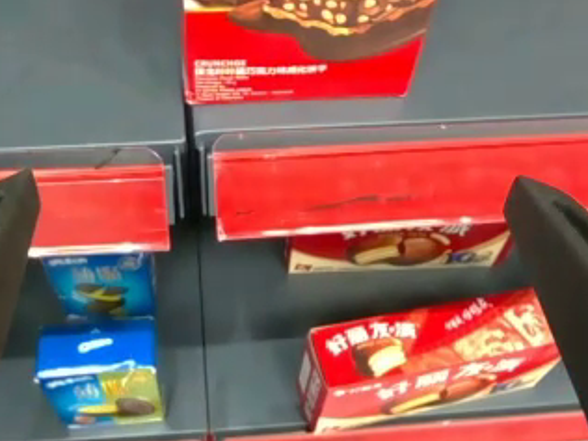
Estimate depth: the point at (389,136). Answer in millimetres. 261 mm
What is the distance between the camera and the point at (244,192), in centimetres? 25.4 cm
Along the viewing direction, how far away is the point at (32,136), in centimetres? 24.3 cm
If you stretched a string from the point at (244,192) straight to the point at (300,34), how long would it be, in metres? 0.067 m
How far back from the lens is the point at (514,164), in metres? 0.271 m
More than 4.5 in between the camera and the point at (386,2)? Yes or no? yes
